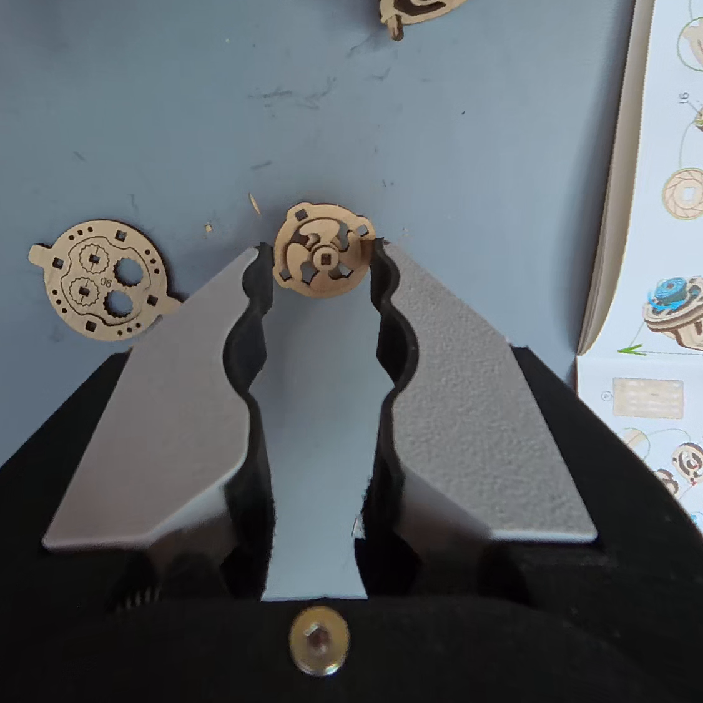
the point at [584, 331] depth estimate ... 176 millimetres
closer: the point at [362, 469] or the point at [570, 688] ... The point at [570, 688]
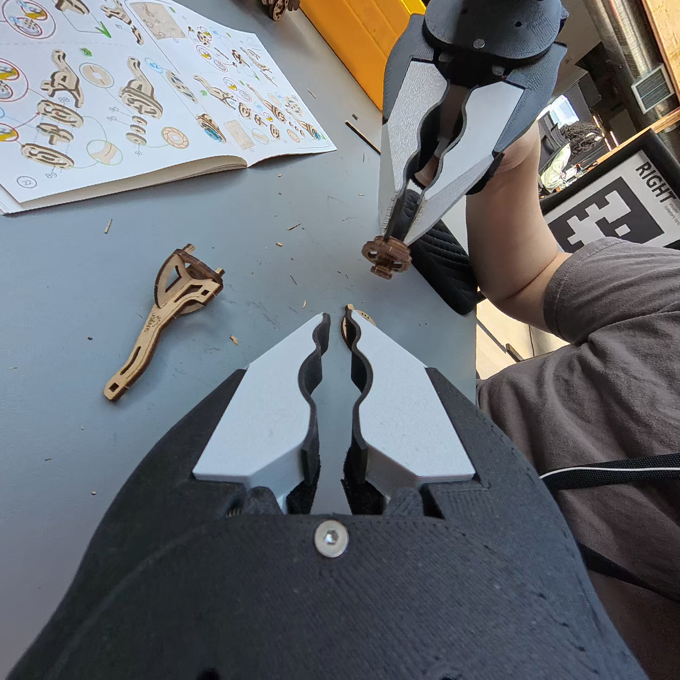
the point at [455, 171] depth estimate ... 152 millimetres
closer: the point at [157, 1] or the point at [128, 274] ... The point at [128, 274]
